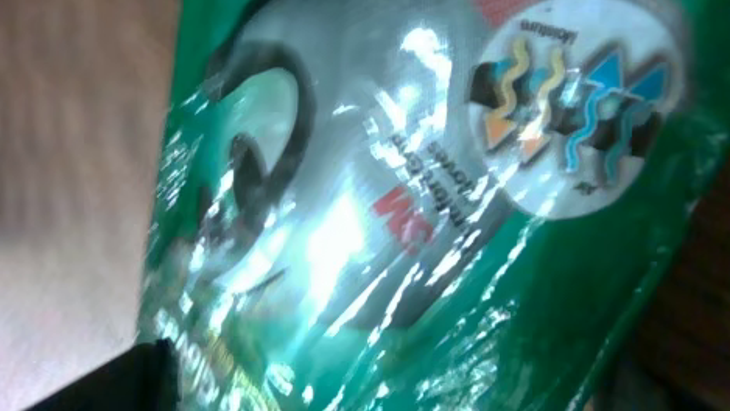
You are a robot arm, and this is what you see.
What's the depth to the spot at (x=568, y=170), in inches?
2.9 in.
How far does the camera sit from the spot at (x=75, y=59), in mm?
194 mm.
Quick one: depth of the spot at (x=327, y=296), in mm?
111 mm.
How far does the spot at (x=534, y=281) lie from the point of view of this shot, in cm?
8.2 cm.
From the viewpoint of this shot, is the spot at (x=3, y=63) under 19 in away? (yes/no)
Yes.
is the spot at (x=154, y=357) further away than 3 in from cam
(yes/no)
Yes.
